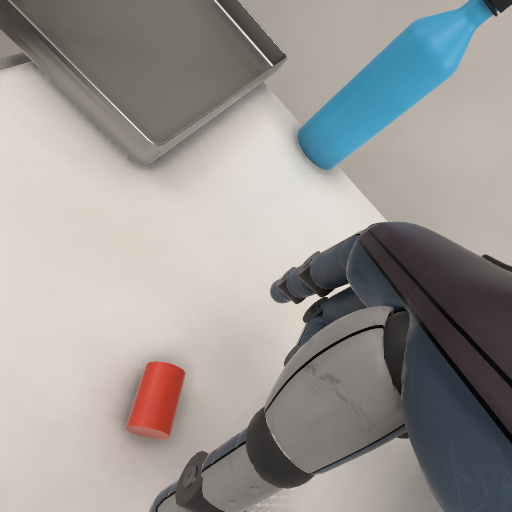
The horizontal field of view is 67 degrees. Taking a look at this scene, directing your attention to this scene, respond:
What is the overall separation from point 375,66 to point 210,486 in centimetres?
37.4

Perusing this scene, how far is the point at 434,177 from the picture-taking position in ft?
2.54

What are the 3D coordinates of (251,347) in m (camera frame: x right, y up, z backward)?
(-0.003, -0.063, -0.267)

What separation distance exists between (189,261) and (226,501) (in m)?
0.18

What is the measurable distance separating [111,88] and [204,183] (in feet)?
0.31

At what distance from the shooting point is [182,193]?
0.29m

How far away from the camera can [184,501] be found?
99mm

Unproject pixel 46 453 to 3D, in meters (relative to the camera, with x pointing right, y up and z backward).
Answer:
(-0.092, -0.087, -0.170)

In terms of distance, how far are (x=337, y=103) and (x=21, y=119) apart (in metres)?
0.28

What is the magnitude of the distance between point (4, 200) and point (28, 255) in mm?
33

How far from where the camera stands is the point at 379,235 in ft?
0.34

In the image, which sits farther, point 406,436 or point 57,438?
point 57,438

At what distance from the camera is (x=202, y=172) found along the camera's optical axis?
31.4cm

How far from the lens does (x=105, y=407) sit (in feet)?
0.63

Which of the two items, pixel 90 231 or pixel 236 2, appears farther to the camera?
pixel 236 2

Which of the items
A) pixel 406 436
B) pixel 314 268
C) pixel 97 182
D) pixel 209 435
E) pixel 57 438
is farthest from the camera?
pixel 97 182

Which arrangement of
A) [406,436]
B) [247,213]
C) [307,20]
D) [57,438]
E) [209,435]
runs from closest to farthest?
[406,436]
[57,438]
[209,435]
[247,213]
[307,20]

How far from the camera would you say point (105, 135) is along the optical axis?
10.55 inches

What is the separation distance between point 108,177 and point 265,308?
0.14 m

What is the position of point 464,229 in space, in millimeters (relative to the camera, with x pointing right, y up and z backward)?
(437, 56, -815)

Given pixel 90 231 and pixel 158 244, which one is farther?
pixel 158 244

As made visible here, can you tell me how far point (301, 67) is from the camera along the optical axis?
747 mm

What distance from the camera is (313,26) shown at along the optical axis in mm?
698
